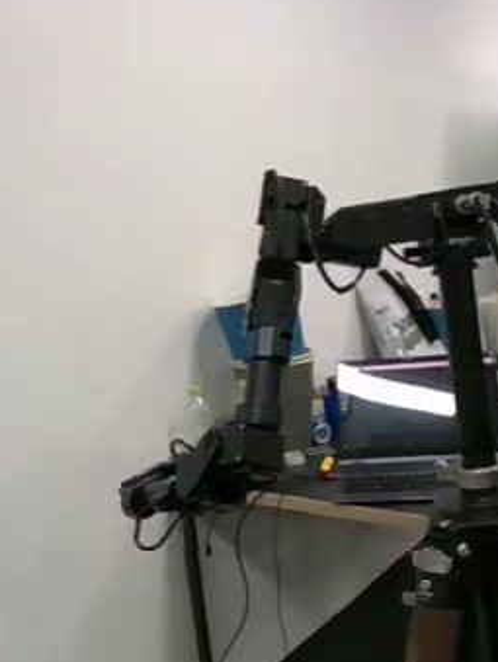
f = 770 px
The spot at pixel x=354, y=467 is at a depth of 1.67 meters.
The photo places the spot at pixel x=291, y=463 at a depth of 1.77 meters.
The nearer to the camera, of the spot at pixel x=381, y=323 and the spot at pixel x=38, y=438, is the spot at pixel x=38, y=438.
Relative to the camera, the spot at pixel x=79, y=575 sits at a depth of 1.53 meters.
Seen from the camera, the spot at pixel x=274, y=510 lies at a depth of 2.07 meters.
